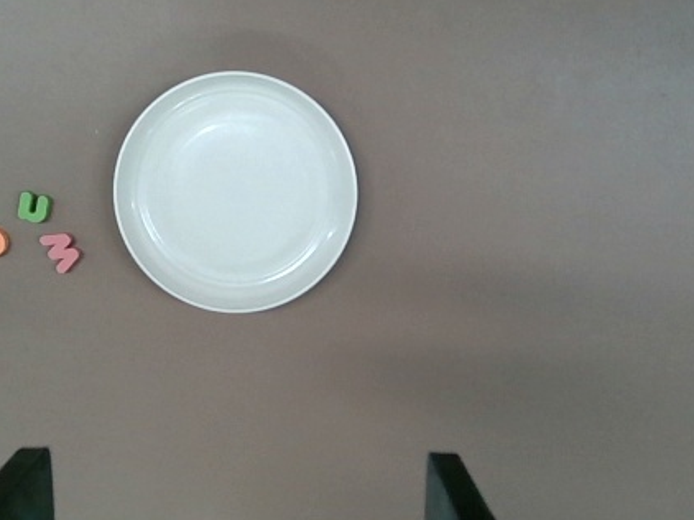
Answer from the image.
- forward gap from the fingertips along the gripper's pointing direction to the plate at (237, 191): 15 inches
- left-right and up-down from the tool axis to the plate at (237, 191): left by 1 inch, then up by 2 inches
